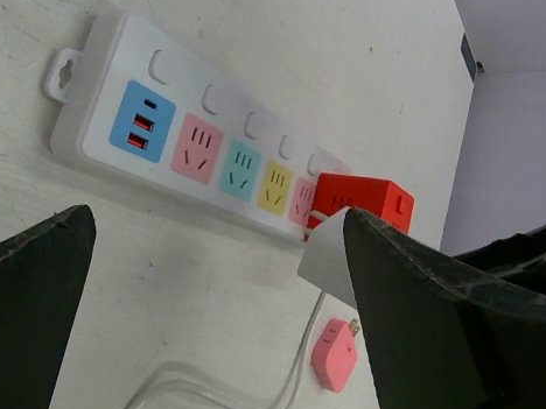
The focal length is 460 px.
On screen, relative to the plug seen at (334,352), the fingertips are higher.
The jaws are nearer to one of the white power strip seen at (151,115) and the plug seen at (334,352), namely the white power strip.
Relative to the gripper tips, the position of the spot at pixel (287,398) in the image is lower.
